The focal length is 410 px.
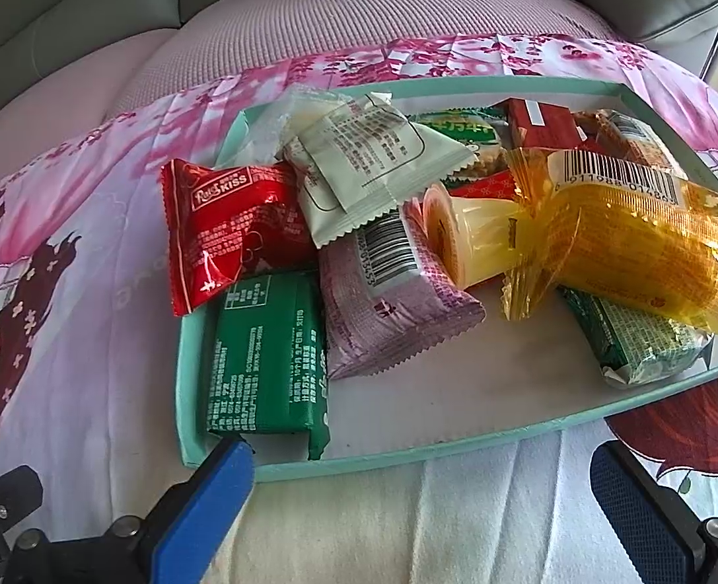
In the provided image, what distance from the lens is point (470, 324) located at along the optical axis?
0.420ft

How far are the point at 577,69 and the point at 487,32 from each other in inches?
5.15

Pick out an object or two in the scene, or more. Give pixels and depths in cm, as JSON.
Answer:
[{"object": "tray", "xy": [411, 454], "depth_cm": 12.5}, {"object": "green pack", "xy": [266, 351], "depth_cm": 14.4}]

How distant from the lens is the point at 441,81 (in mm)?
249

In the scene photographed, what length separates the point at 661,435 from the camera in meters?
0.124

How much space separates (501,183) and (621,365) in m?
0.104

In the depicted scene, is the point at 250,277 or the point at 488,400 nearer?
the point at 488,400

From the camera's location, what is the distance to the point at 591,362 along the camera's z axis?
148mm

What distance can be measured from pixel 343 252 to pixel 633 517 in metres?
0.127

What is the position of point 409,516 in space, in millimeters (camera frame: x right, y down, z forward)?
(16, 78, 126)

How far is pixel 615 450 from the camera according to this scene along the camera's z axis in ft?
0.272

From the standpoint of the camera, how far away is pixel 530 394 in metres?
0.145

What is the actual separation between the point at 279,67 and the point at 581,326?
0.361 meters

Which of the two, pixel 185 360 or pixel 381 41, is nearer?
pixel 185 360

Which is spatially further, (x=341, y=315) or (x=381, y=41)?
(x=381, y=41)

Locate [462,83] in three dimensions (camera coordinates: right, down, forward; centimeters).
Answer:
(6.7, -14.6, 24.9)

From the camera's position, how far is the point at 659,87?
0.952ft

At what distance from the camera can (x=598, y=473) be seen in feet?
0.294
